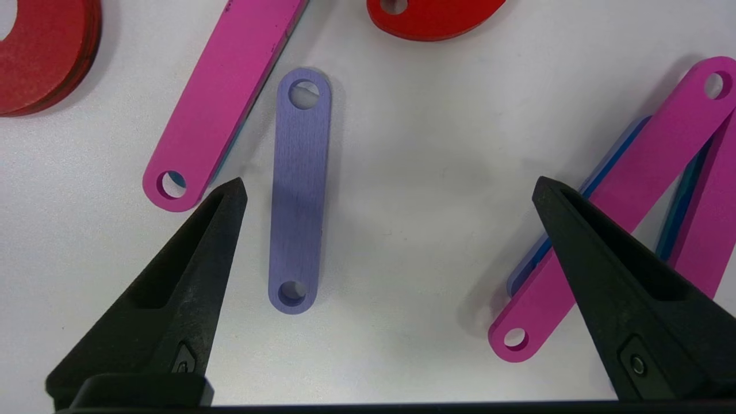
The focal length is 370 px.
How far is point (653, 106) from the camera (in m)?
0.139
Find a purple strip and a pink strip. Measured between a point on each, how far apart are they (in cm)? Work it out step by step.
Purple strip: at (301, 190), depth ≈ 13.0 cm
Pink strip: at (224, 98), depth ≈ 12.0 cm
Gap in the image plane ≈ 3.8 cm
Depth gap = 13.0 − 12.0 = 1.0 cm
Distance = √(gap in the image plane² + depth gap²) = √(3.8² + 1.0²) = 3.9 cm
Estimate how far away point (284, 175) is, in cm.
12.9
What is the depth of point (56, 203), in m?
0.133
